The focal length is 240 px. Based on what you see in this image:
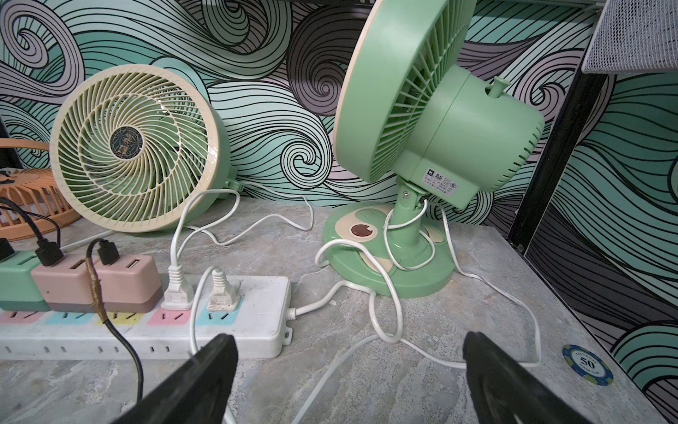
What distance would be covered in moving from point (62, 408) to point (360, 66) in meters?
0.36

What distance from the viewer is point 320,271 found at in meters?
0.37

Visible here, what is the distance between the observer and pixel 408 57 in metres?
0.19

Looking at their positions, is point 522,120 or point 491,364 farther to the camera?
point 522,120

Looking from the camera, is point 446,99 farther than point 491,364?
Yes

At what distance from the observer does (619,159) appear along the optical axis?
35.1 centimetres

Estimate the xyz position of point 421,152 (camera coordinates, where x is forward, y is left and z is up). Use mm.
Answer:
(285, -92, 63)

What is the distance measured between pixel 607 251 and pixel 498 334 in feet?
0.76

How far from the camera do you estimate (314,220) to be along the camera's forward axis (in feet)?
1.68

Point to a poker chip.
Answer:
(586,365)

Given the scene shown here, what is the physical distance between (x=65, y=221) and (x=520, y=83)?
0.80 m

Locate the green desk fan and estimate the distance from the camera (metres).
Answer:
(440, 129), 0.256 metres

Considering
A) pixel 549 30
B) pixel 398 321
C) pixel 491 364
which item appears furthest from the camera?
pixel 549 30

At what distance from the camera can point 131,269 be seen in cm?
21.7

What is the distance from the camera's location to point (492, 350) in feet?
0.26

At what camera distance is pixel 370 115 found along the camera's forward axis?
21.6cm

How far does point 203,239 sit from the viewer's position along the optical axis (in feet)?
1.37

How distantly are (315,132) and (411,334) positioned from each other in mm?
386

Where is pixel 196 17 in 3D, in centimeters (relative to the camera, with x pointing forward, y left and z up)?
(43.8, 27.5, 33.0)
